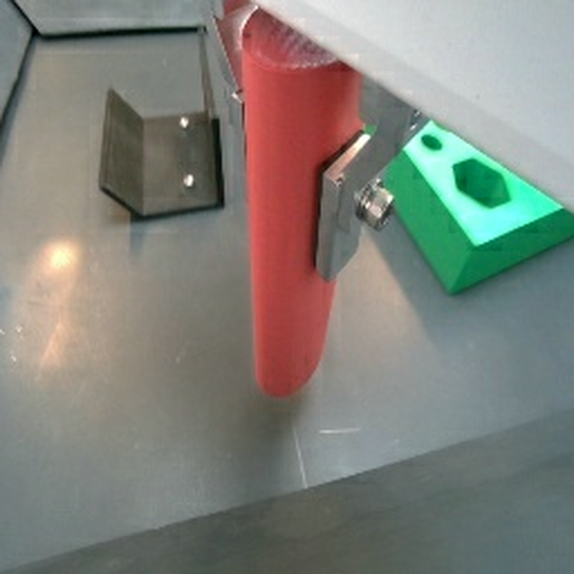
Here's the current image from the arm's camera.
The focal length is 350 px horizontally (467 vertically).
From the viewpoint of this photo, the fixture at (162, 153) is 37 centimeters away.
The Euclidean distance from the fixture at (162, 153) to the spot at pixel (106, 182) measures 8 centimeters.
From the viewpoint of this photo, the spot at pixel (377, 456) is 24 centimeters away.
